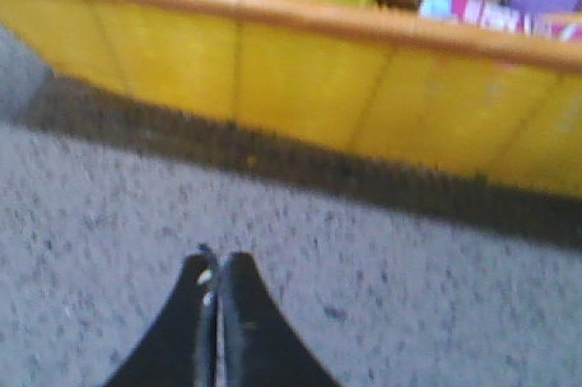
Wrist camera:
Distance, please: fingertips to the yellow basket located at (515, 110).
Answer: Estimated at 0.113 m.
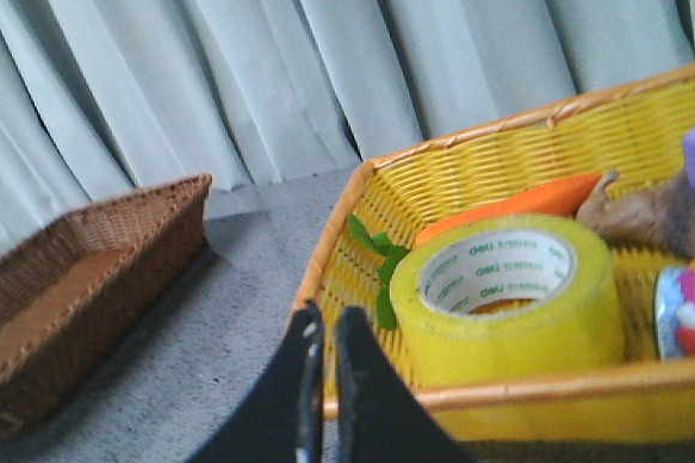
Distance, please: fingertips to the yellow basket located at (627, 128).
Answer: Estimated at 0.373 m.
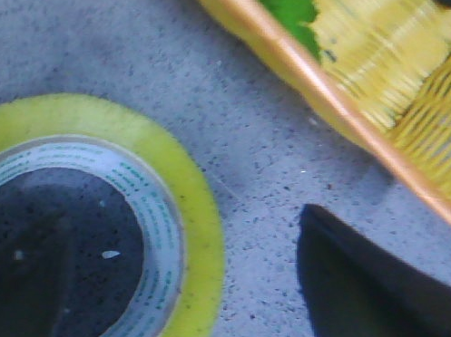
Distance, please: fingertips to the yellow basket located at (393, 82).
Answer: Estimated at 0.219 m.
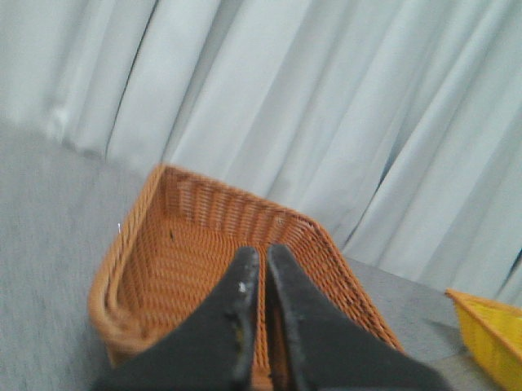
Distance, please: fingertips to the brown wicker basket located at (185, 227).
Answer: Estimated at 0.404 m.
